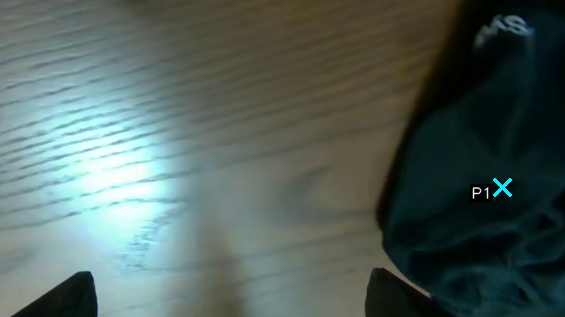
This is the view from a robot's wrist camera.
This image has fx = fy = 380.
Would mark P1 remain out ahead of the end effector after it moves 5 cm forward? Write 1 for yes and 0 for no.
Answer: 1
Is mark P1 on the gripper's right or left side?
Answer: right
